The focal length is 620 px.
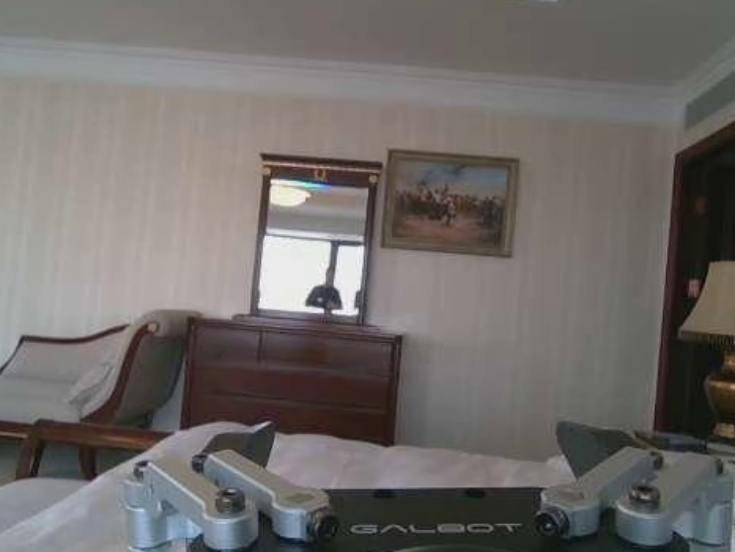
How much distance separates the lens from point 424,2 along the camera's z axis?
2.914 metres

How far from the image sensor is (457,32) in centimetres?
316.9

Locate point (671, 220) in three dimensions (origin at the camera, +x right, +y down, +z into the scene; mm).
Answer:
(1755, -317, 3544)

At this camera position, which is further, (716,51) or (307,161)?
(307,161)

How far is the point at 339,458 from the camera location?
1528mm

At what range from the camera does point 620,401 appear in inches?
140.78

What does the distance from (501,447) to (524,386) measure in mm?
385

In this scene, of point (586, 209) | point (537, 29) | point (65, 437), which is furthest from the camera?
point (586, 209)

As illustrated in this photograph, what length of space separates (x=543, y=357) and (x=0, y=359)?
324.9cm

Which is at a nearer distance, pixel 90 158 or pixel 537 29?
pixel 537 29

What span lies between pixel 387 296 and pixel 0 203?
2.414m

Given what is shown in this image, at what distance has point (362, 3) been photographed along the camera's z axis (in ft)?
9.788

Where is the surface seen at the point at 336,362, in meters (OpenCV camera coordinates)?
(-0.163, 0.452, 3.228)

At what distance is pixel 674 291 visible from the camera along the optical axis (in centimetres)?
344.8

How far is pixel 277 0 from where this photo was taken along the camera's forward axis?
3027 mm

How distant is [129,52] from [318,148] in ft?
4.174

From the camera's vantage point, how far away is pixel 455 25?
3.114m

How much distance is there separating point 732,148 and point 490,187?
1.268 metres

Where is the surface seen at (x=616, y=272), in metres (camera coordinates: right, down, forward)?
(1.467, -0.017, 3.626)

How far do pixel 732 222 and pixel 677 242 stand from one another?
32.3 centimetres

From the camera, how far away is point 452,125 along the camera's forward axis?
3720 mm

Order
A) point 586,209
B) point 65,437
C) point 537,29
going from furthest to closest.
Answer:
point 586,209, point 537,29, point 65,437

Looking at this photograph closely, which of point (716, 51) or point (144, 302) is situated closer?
point (716, 51)
